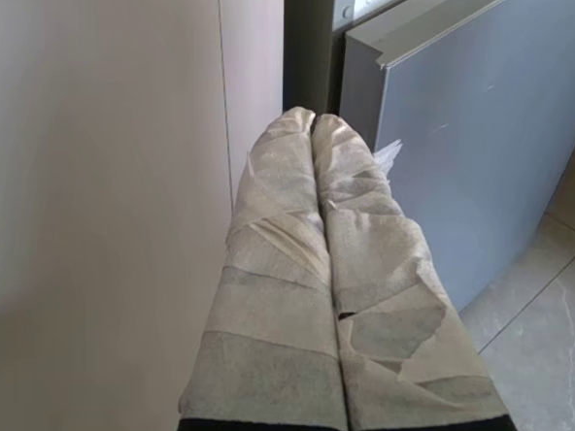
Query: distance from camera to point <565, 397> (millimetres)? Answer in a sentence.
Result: The estimated depth of point <565, 397> from the camera is 1184 millimetres.
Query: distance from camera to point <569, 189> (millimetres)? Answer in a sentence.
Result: The estimated depth of point <569, 189> from the camera is 1468 millimetres.
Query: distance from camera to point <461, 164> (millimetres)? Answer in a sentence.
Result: The estimated depth of point <461, 164> from the camera is 768 millimetres.
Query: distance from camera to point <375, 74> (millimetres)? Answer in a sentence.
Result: The estimated depth of point <375, 74> from the camera is 527 millimetres.
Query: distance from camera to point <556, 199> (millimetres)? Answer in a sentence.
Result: The estimated depth of point <556, 199> from the camera is 1454 millimetres.
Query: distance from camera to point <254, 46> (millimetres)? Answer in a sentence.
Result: The estimated depth of point <254, 46> from the camera is 513 millimetres.
